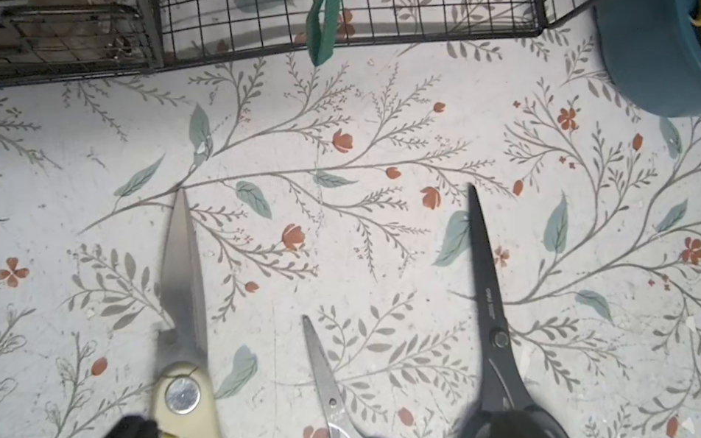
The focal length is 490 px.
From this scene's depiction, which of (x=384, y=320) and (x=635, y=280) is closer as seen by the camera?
(x=384, y=320)

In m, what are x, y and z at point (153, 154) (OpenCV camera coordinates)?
(-0.097, -0.030, 0.234)

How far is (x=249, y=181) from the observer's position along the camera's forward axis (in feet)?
0.809

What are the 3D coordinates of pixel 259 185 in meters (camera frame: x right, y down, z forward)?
(-0.047, -0.016, 0.248)

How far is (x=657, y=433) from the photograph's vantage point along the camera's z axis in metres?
0.304

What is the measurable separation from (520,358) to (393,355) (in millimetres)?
71

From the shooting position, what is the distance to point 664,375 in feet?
1.005

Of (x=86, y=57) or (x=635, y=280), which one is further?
(x=635, y=280)

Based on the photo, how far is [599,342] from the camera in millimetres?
296

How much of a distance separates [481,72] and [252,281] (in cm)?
16.7

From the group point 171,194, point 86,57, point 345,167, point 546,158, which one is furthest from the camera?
point 546,158

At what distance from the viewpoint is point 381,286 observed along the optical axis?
26.4 cm

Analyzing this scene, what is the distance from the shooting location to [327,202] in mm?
257

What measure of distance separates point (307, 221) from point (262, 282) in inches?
1.42

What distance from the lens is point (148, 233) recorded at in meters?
0.233

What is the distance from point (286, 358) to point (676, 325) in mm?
228

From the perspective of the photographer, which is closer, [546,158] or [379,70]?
[379,70]

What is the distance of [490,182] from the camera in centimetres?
28.1

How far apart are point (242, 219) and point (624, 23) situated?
0.737 ft

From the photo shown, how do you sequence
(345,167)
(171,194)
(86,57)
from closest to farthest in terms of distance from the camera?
(86,57) → (171,194) → (345,167)

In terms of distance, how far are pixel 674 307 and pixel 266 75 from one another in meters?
0.265

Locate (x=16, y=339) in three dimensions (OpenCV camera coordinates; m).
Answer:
(-0.150, 0.050, 0.219)

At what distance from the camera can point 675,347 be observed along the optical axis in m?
0.309
